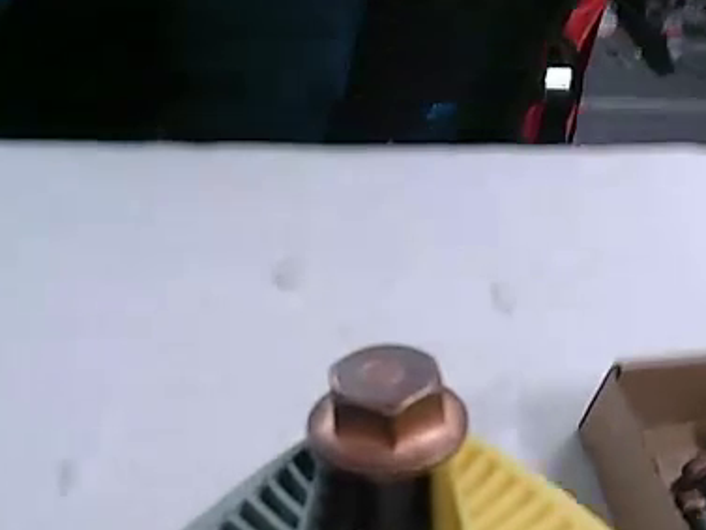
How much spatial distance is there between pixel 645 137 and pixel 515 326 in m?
1.843

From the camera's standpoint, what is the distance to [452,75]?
841mm

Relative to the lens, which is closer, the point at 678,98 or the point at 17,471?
the point at 17,471

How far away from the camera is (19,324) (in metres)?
0.413

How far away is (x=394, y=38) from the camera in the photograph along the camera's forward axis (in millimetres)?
751

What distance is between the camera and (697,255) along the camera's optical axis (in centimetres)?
51.1

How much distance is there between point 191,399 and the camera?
39.5 centimetres

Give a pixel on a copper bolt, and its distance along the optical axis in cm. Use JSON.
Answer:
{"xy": [388, 448], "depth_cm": 11.5}

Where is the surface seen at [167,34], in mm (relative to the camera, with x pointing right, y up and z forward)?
(-115, 144, 546)

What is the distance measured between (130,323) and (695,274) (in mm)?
326

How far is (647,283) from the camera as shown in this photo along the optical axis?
1.599 feet

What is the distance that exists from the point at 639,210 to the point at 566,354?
14.3cm

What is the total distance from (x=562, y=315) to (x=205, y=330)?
0.631 ft

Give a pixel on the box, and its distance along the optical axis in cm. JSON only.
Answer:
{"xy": [654, 394], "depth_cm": 38.9}

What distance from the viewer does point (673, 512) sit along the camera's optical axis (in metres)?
0.327

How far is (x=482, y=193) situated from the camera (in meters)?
0.524

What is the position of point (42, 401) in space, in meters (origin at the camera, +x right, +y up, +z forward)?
(-0.136, -0.060, 0.385)

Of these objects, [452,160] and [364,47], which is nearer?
[452,160]

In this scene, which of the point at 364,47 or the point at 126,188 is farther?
the point at 364,47
